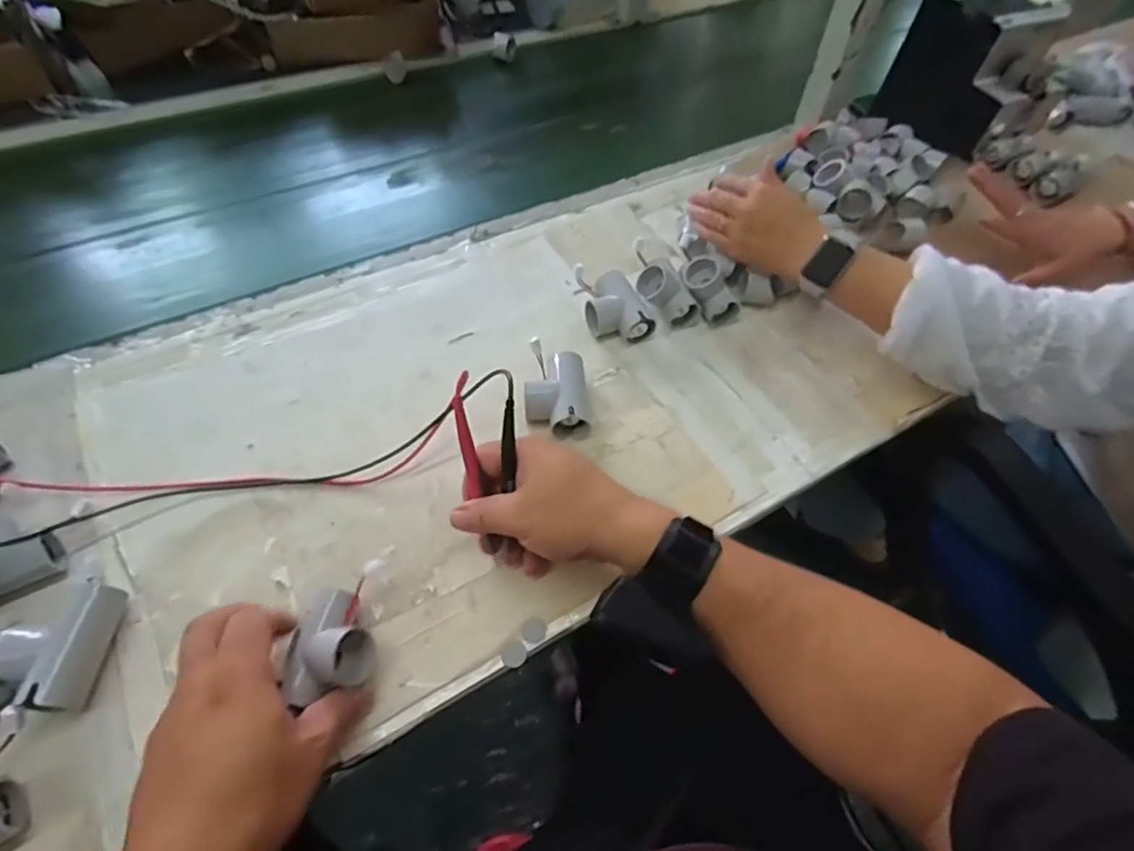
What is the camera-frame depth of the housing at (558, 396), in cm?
51.1
